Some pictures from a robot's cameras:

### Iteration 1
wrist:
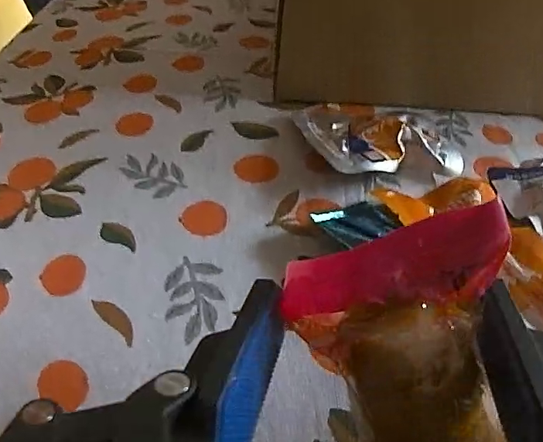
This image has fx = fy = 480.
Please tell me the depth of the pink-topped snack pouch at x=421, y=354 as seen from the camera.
92 mm

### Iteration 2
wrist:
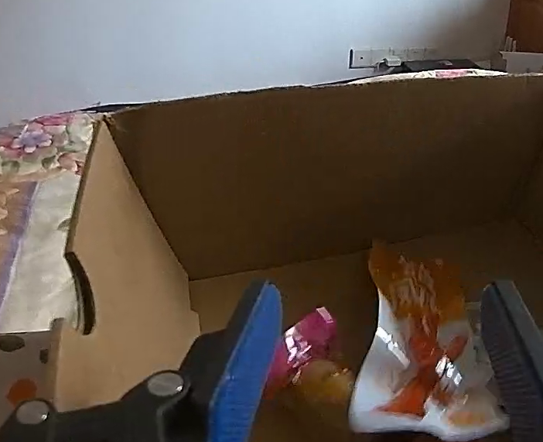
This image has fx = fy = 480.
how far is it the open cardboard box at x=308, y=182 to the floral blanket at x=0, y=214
689 mm
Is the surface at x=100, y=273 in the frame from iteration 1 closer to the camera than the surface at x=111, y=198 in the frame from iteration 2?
Yes
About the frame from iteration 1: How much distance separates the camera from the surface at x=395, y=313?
101 mm
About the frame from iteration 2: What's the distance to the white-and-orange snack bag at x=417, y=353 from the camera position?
222 mm
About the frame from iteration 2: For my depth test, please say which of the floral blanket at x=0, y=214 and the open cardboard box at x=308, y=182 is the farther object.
The floral blanket
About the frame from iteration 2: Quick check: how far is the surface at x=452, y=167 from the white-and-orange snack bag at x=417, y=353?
136 mm
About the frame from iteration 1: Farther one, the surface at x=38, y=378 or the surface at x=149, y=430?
The surface at x=38, y=378
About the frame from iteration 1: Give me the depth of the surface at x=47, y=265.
184 mm
